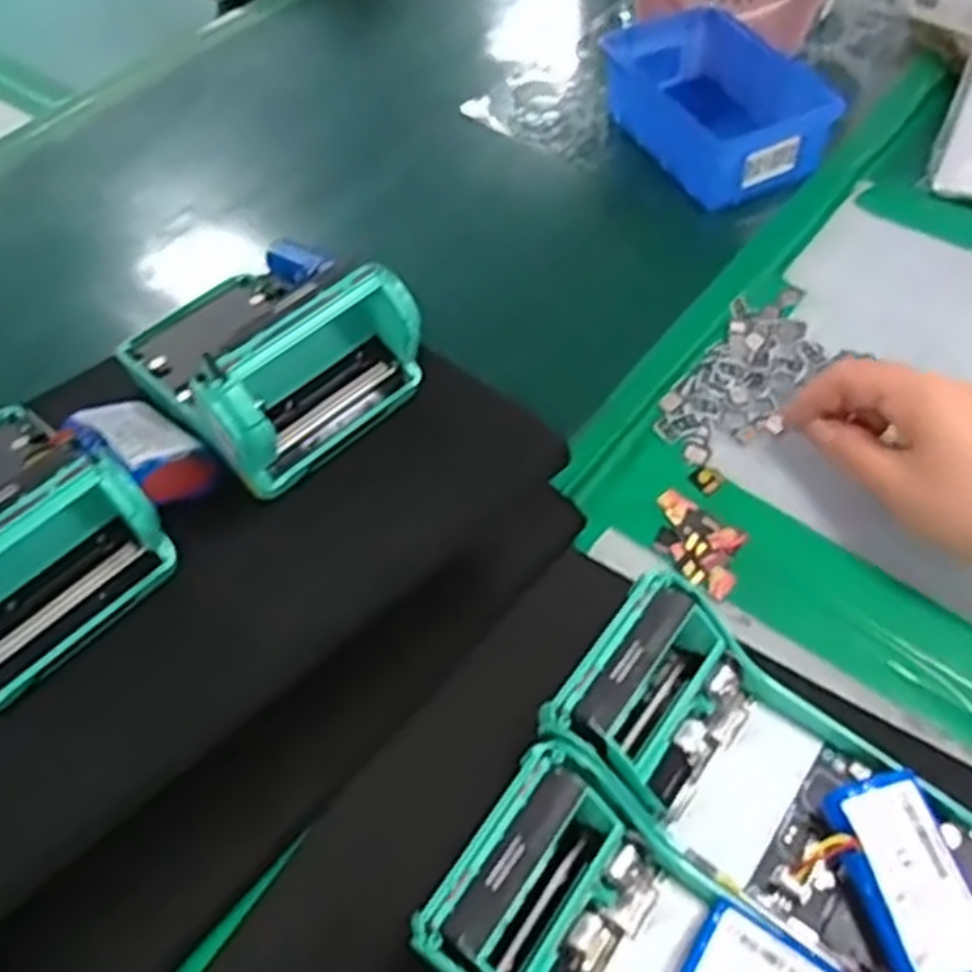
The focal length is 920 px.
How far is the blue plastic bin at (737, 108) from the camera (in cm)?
61.0
